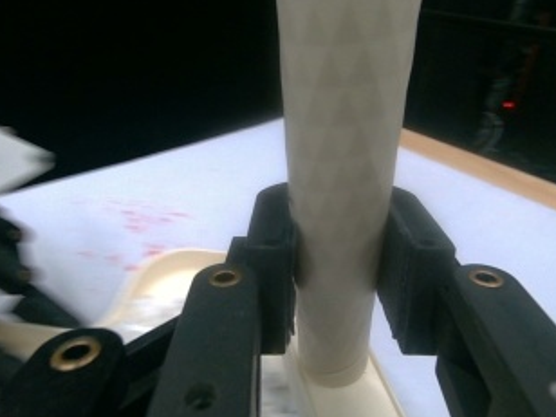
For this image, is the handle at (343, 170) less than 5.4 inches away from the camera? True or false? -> true
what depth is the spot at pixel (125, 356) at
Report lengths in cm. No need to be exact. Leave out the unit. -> 6
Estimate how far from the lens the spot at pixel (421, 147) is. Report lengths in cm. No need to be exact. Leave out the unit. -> 51
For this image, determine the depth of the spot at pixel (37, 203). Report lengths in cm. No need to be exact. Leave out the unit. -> 36
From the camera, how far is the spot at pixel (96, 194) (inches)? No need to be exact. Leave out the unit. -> 15
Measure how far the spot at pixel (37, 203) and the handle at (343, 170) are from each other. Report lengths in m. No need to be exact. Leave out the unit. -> 0.36
